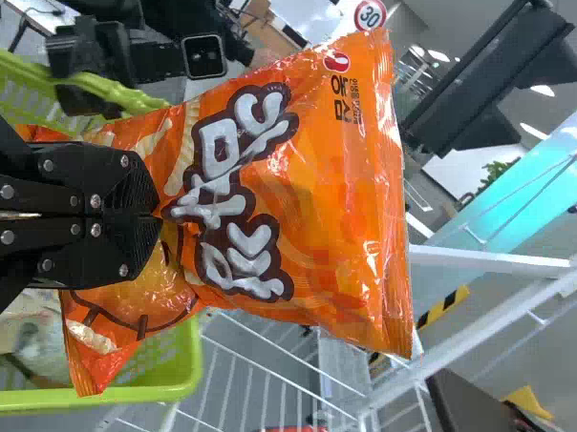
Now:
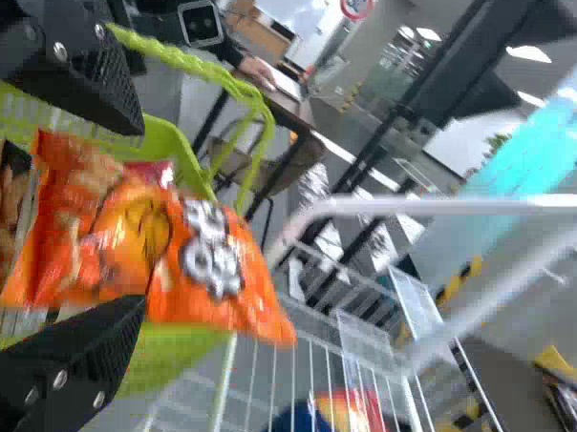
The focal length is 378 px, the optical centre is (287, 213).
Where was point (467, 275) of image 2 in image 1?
[451, 304]
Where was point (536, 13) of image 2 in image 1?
[544, 54]
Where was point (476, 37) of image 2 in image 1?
[483, 71]
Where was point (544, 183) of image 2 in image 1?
[537, 219]
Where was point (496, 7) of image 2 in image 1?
[506, 43]
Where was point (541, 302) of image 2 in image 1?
[521, 342]
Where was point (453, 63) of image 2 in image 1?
[458, 93]
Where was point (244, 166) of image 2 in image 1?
hidden
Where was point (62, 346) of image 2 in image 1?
on the gripper
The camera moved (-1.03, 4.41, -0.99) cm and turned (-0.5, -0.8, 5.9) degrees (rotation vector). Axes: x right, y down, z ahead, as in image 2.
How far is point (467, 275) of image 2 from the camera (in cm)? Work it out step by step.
Match in image 1: (451, 304)
Lens distortion: small
Without the rotation = (451, 304) rotated by (0.5, 0.8, -5.9) degrees = (465, 283)
Parallax in y = 283 - 275 = 8 px, too small to triangulate
Depth by eye ~ 193.5 cm
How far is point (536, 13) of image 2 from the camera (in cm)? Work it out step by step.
Match in image 1: (544, 54)
Lens distortion: small
Without the rotation = (544, 54) rotated by (0.5, 0.8, -5.9) degrees = (535, 22)
Parallax in y = 22 - 13 = 9 px, too small to triangulate
Depth by eye ~ 151.1 cm
